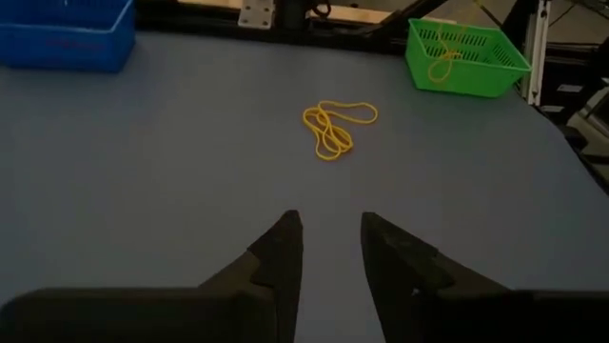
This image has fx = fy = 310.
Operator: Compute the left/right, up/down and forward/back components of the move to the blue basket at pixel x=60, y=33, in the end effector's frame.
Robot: 276 millimetres to the left, then 86 millimetres up, then 262 millimetres forward
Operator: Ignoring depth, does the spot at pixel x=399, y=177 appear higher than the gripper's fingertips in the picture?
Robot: yes
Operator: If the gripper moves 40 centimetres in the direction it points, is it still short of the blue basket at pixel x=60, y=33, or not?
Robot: no
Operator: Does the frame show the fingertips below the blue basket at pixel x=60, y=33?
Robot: yes
